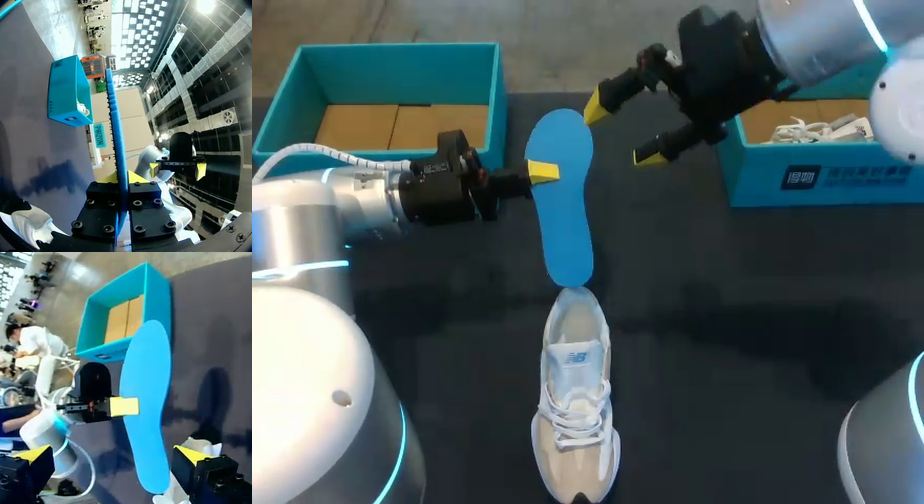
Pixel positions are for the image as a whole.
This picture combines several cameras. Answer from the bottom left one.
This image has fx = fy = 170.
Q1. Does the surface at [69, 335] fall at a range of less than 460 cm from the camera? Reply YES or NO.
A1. YES.

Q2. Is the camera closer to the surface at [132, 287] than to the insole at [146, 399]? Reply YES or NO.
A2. NO.

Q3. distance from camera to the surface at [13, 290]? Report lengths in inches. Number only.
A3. 207

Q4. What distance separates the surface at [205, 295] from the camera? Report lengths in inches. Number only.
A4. 18

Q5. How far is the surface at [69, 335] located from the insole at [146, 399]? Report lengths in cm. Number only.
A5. 334

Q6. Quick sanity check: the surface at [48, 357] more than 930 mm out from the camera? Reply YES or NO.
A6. YES.

